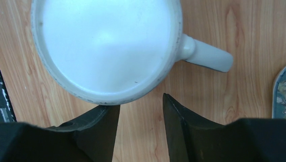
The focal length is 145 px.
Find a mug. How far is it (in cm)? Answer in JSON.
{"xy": [104, 47], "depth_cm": 9.0}
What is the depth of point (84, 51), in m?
0.092
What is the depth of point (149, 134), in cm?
22.3
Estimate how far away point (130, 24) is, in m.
0.086
